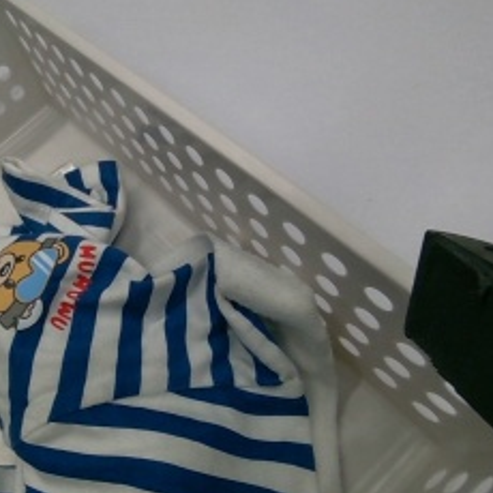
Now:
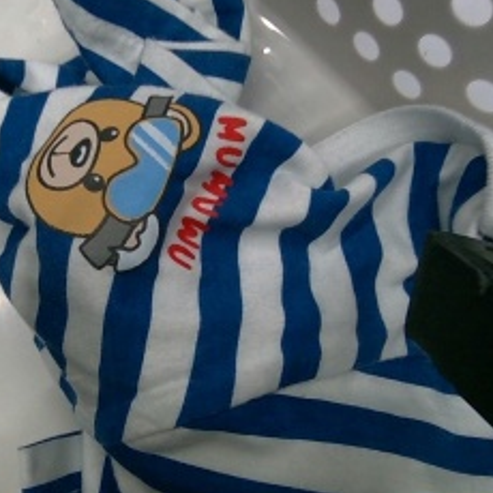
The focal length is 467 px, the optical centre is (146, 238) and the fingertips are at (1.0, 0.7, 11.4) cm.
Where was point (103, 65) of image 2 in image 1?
[32, 223]
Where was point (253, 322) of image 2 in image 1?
[97, 358]
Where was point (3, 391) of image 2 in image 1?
out of view
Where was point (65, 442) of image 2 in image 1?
[2, 471]
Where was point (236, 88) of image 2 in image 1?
[104, 231]
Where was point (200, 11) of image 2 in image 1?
[95, 190]
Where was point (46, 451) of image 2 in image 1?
out of view
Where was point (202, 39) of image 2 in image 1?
[85, 206]
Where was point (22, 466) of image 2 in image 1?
out of view
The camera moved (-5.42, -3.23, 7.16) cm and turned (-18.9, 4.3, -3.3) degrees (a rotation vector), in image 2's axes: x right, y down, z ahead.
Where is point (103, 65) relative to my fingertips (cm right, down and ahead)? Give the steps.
Match in image 1: (32, 223)
Lens distortion: small
With the camera's turn undone = (32, 223) rotated by (18.9, -4.3, 3.3) degrees = (-10, 50)
Parallax in x = -10 - 103 = -113 px
Pixels from centre = -10 - 146 = -156 px
Depth = (focal length · move right - pixels from centre · move ahead) / parallax = (467 · (-5.42) - (-156) · 7.16) / (-113) = (-2531.14 - (-1116.96)) / (-113) = -1414.18 / (-113) = 12.5 cm
Right of the camera = (x - centre x) · depth / focal length = (103 - 146) · 12.5 / 467 = -1.2 cm
Down from the camera = (y - centre y) · depth / focal length = (65 - 238) · 12.5 / 467 = -4.6 cm
Offset = (right, down, depth) - fingertips = (-1.2, -4.6, 12.5) - (1.0, 0.7, 11.4) = (-2.2, -5.3, 1.1) cm
Between the fingers? no
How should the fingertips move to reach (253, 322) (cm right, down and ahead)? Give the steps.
Match in image 1: (97, 358)
Lens distortion: small
With the camera's turn undone = (97, 358) rotated by (18.9, -4.3, 3.3) degrees = (60, 198)
Parallax in x = 60 - 253 = -193 px
Pixels from centre = 60 - 146 = -86 px
Depth = (focal length · move right - pixels from centre · move ahead) / parallax = (467 · (-5.42) - (-86) · 7.16) / (-193) = (-2531.14 - (-615.76)) / (-193) = -1915.38 / (-193) = 9.9 cm
Right of the camera = (x - centre x) · depth / focal length = (253 - 146) · 9.9 / 467 = 2.3 cm
Down from the camera = (y - centre y) · depth / focal length = (322 - 238) · 9.9 / 467 = 1.8 cm
Offset = (right, down, depth) - fingertips = (2.3, 1.8, 9.9) - (1.0, 0.7, 11.4) = (1.3, 1.1, -1.5) cm
Between the fingers? yes
